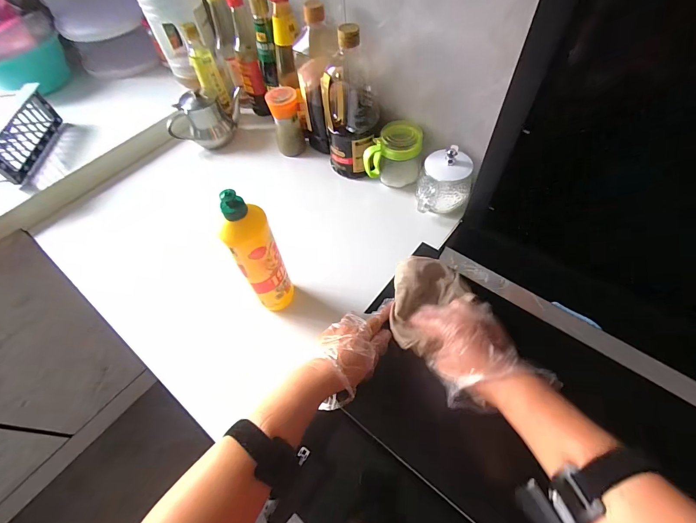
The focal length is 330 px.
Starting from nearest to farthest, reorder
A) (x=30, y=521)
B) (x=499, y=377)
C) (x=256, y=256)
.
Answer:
(x=499, y=377), (x=256, y=256), (x=30, y=521)

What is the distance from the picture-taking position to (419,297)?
43.7cm

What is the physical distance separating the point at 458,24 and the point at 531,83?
6.69 inches

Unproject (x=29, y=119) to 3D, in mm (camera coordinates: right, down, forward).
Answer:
(-670, -299, 699)

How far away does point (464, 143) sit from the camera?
23.39 inches

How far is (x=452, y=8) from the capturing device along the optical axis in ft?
1.558

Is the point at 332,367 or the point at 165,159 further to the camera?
the point at 165,159

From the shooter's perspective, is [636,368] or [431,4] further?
[431,4]

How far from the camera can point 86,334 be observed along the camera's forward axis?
1.035 metres

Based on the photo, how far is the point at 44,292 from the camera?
0.853 m

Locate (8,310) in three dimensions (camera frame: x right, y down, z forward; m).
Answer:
(-0.797, 0.115, 0.779)

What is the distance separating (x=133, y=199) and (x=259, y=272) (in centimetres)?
53.0

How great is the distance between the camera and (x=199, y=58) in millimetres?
710

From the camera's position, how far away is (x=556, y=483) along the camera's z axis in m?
0.273

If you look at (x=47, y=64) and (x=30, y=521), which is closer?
(x=47, y=64)

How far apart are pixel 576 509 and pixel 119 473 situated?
1.685 meters

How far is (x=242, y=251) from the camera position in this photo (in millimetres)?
397

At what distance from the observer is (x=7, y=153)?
25.57 inches

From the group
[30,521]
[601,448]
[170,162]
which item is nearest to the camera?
[601,448]

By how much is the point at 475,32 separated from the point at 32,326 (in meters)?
1.191

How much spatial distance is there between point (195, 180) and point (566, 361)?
89.0 centimetres

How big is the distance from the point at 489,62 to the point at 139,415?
168.4 centimetres

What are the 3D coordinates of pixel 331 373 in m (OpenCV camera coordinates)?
(-0.018, 0.122, 0.360)
